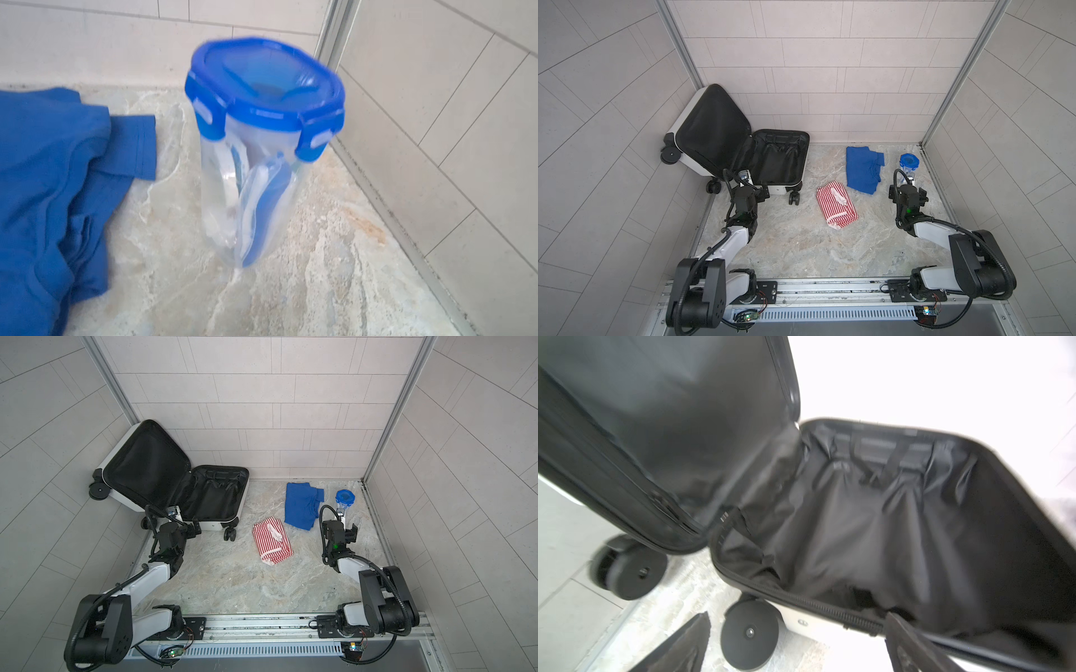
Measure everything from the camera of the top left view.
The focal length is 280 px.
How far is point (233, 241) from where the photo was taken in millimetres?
214

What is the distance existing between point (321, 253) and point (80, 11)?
0.378 metres

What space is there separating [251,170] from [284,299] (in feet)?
0.392

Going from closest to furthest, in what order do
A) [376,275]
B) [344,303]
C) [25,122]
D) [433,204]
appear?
[344,303] → [376,275] → [25,122] → [433,204]

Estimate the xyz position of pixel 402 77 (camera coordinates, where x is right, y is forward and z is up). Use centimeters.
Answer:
(17.1, 37.5, 10.5)

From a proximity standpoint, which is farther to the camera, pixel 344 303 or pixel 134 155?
pixel 134 155

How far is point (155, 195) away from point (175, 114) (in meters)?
0.134

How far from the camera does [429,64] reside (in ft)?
1.117

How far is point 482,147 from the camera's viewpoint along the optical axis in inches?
11.16

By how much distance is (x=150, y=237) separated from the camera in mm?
244

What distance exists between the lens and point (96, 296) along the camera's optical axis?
20.0 cm

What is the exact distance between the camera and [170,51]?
421 millimetres

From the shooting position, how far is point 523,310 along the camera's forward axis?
0.246 metres

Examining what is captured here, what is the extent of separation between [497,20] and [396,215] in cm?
22.1

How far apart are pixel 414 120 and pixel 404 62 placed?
0.071m

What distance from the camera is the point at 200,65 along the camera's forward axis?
6.01 inches

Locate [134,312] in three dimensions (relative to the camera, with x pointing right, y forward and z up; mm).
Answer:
(-99, 196, -99)

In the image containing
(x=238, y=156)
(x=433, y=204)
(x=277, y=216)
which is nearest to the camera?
(x=238, y=156)

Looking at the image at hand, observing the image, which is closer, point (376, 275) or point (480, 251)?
point (376, 275)

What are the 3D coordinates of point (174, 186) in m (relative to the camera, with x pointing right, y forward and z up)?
(-0.097, 0.291, -0.020)

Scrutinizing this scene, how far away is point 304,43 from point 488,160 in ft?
1.020

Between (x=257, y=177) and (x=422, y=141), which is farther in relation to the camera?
(x=422, y=141)

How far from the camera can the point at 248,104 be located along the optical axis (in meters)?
0.137
